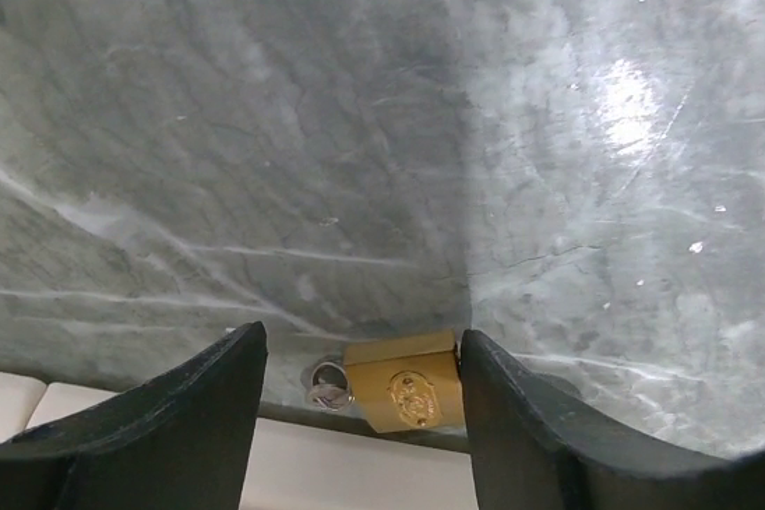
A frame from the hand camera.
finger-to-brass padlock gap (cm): 1.8
